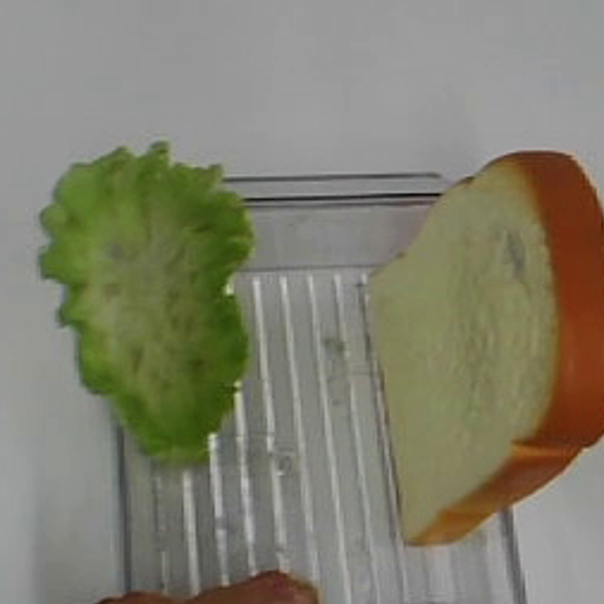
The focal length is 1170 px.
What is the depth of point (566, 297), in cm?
32.9
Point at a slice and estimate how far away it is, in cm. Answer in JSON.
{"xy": [495, 318], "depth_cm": 36.0}
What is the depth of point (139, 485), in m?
0.433
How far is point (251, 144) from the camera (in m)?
0.487
